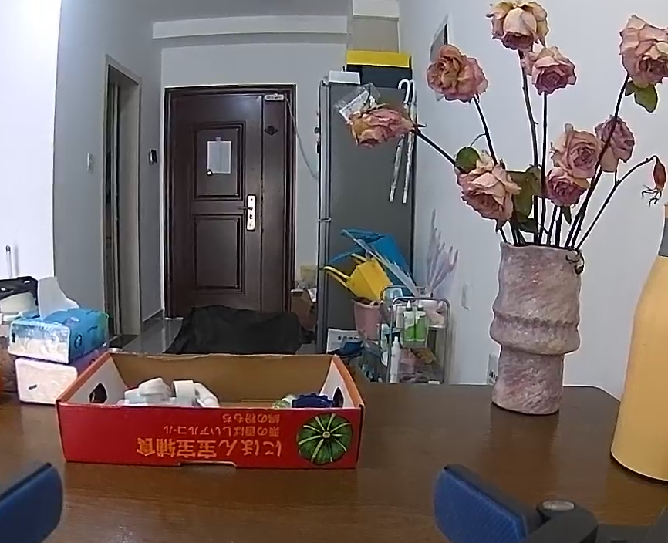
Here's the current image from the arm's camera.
the red cardboard box at pixel (210, 443) z-depth ... 568 mm
point (504, 78) ↔ point (159, 195) distance ... 3785 mm
estimated depth of point (15, 157) ... 2753 mm
point (566, 189) vs point (203, 453) nearer ... point (203, 453)
farther one between point (504, 78) and point (609, 162) ... point (504, 78)
